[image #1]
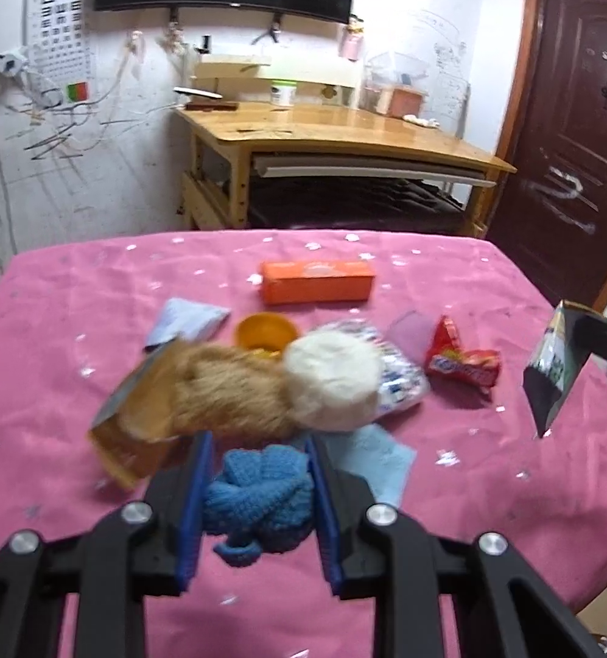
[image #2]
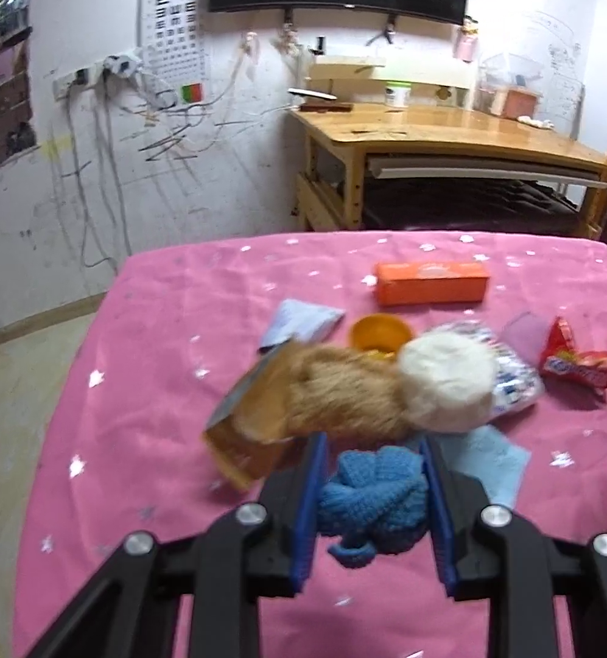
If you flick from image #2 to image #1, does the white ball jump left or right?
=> left
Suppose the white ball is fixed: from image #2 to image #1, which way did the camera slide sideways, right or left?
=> right
